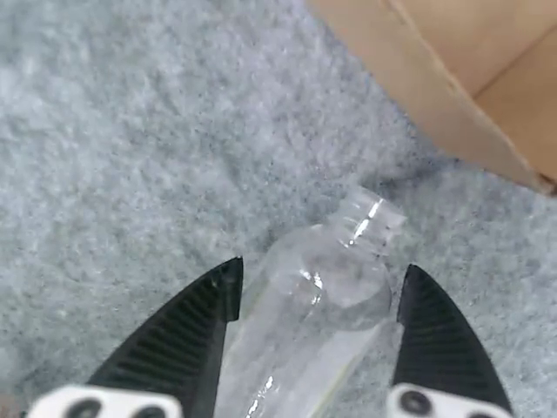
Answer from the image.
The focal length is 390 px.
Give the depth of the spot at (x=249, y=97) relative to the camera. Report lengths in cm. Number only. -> 12.0
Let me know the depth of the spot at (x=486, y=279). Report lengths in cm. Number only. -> 15.4
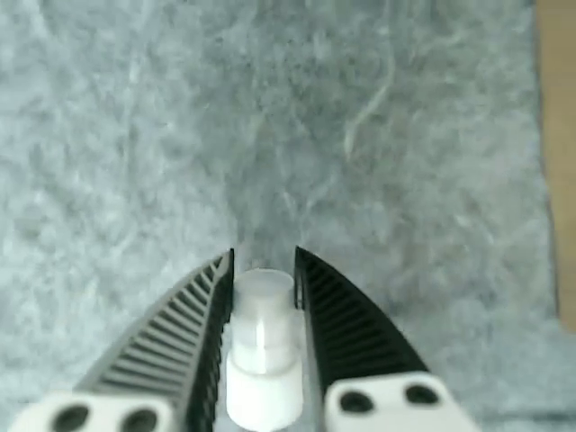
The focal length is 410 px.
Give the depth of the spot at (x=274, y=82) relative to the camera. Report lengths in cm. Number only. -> 11.7
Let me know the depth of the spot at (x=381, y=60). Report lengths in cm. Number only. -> 11.5
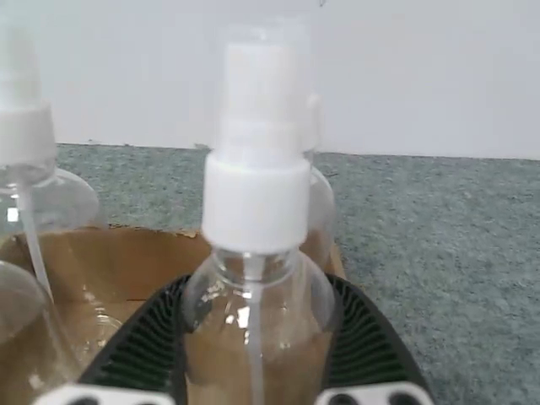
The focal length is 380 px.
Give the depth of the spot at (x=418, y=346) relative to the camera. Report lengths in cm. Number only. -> 20.9
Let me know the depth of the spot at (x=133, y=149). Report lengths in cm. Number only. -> 33.6
